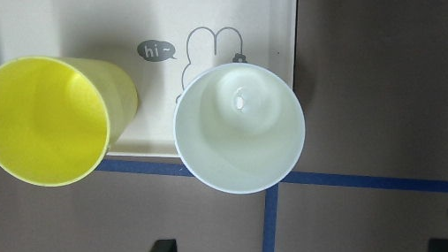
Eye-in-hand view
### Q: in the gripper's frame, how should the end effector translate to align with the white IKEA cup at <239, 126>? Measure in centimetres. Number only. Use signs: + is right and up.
-4.1, 1.9

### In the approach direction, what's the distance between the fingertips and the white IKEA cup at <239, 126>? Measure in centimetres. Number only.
16.5

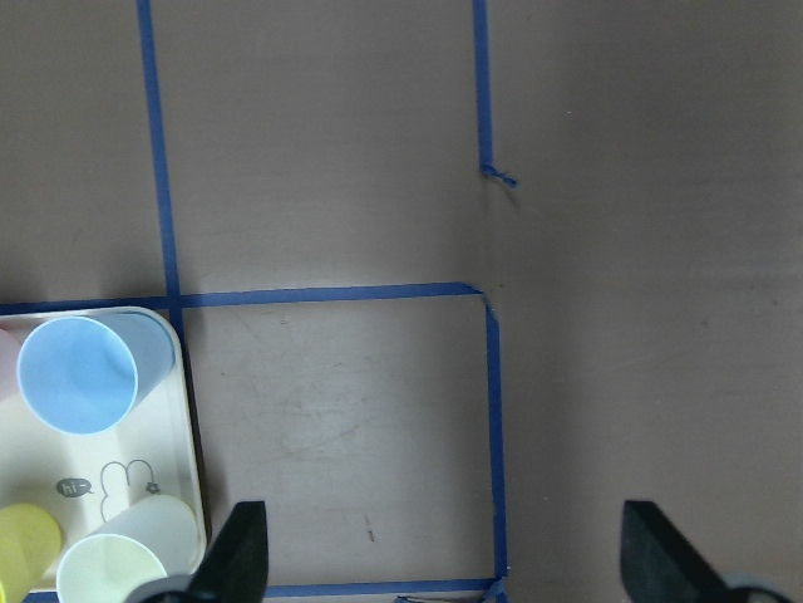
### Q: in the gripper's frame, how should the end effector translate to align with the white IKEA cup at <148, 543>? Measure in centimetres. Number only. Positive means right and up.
-18.4, -12.6

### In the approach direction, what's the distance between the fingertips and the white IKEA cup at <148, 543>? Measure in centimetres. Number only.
21.1

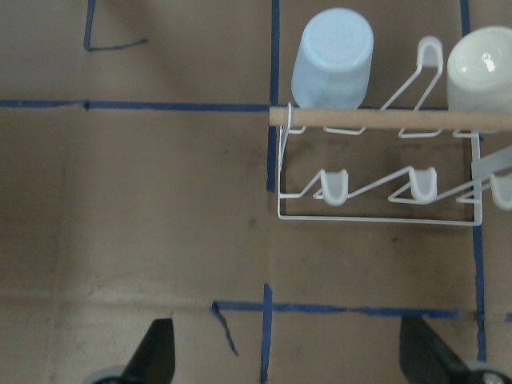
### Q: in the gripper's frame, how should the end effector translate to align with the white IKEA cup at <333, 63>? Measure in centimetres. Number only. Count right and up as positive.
4.9, 14.5

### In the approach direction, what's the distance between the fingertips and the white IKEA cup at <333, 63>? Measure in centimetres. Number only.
16.0

